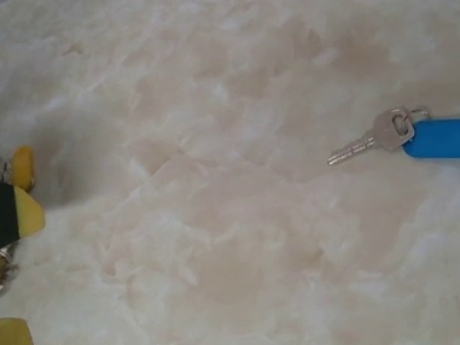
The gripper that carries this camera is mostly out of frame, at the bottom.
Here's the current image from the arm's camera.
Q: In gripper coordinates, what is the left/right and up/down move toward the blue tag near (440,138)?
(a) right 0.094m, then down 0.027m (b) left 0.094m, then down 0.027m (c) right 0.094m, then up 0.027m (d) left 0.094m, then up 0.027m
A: (a)
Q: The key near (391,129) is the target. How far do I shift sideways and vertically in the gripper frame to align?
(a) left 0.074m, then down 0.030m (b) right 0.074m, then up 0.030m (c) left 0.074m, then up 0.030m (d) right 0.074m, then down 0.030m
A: (d)
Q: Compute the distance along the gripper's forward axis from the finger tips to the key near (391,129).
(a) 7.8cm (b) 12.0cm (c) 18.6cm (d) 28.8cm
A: (c)
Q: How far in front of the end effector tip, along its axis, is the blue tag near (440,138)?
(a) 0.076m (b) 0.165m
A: (b)
